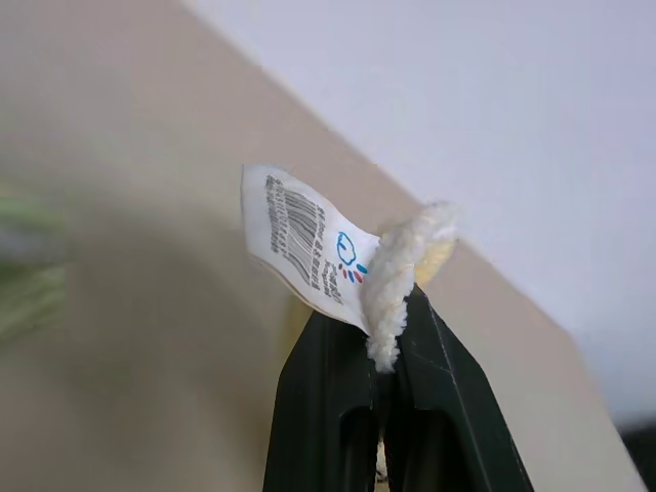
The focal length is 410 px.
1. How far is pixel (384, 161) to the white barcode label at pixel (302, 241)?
47.8 centimetres
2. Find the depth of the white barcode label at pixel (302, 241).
7.8 centimetres
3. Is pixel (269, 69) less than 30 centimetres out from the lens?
no
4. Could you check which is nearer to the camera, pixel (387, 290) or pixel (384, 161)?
pixel (387, 290)
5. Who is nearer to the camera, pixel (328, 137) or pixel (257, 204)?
pixel (257, 204)
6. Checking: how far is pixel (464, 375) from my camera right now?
6.3 centimetres
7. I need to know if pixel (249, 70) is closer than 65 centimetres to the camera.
yes
